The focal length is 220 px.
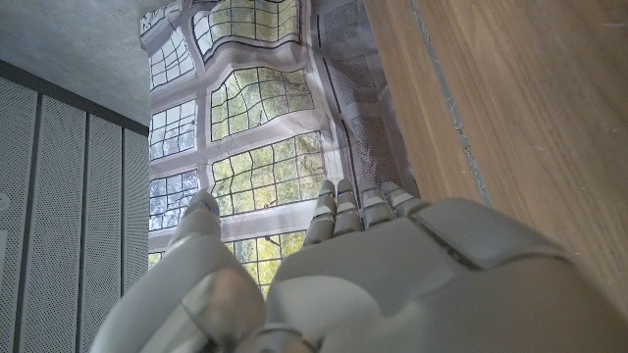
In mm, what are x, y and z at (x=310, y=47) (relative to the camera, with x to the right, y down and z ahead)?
(4, -387, 681)

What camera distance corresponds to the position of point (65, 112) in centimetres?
117.4

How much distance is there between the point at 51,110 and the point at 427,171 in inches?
68.08

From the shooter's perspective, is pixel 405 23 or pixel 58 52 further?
pixel 58 52

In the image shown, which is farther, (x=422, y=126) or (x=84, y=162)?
(x=84, y=162)

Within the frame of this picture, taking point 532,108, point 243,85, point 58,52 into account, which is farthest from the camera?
point 58,52

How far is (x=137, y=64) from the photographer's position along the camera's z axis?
1133mm

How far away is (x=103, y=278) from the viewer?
3.737 ft

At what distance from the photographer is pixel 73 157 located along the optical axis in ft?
3.76

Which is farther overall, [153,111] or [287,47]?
[153,111]

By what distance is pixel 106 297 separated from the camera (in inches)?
44.52

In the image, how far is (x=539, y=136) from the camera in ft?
0.60

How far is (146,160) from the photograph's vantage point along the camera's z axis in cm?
155.6

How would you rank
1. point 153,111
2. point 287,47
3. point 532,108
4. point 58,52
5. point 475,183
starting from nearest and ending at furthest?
point 532,108 < point 475,183 < point 287,47 < point 153,111 < point 58,52

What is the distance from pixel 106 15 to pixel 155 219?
2.746ft

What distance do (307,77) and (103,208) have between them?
134.5 centimetres

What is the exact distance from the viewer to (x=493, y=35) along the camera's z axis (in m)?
0.21

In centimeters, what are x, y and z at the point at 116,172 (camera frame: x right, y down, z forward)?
(-118.1, -5.8, 133.7)

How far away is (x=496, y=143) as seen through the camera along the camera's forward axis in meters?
0.24

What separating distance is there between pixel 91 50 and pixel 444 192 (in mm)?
1525

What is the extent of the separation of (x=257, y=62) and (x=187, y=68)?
311mm

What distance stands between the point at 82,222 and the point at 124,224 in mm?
196

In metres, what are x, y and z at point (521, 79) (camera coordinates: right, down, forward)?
(0.184, -0.082, 0.189)
